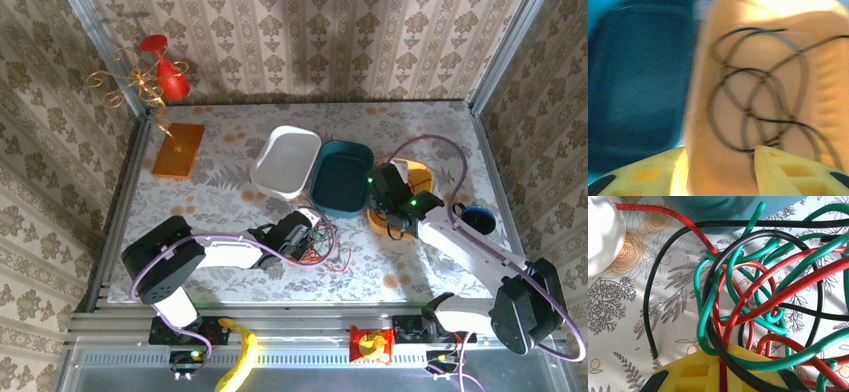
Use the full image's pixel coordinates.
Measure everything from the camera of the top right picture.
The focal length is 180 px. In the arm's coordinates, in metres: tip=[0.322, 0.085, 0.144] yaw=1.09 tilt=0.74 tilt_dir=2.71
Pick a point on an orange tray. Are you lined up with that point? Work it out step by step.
Orange tray: pixel (839, 70)
Spot straight below the gripper: (725, 148)
Gap right in the picture: about 0.131 m
Gap up in the picture: about 0.081 m
Picture right, in the arm's axes = (cos(yaw), sin(yaw)) = (cos(1.09), sin(1.09)) = (0.462, 0.887)
Picture up, in the arm's axes = (-sin(yaw), cos(yaw)) = (-0.887, 0.462)
Move = gap right * picture right + gap up * picture up = 0.131 * (0.462, 0.887) + 0.081 * (-0.887, 0.462) = (-0.011, 0.154) m
Goal = tip + move = (0.322, 0.085) + (-0.011, 0.154) = (0.311, 0.239) m
Distance to move = sqrt((-0.011)^2 + 0.154^2) = 0.154 m
Lined up (within 0.02 m)? 0.154 >= 0.02, so no
